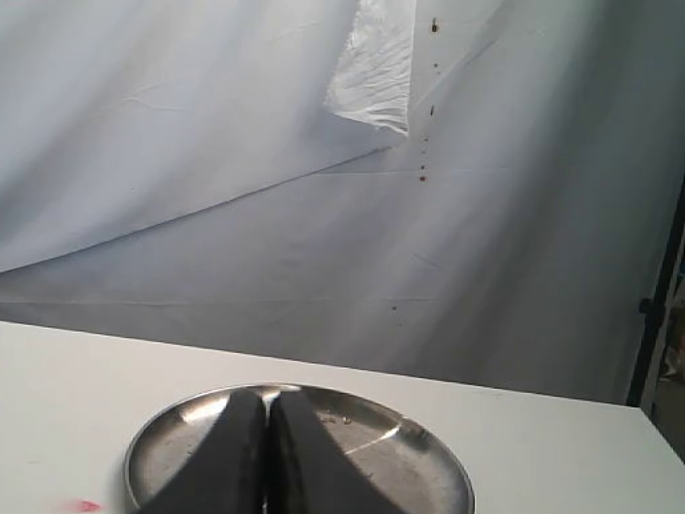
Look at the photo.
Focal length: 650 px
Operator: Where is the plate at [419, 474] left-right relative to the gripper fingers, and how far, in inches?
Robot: right 5.1 inches
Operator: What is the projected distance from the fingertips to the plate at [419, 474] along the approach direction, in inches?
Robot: ~13.2 inches
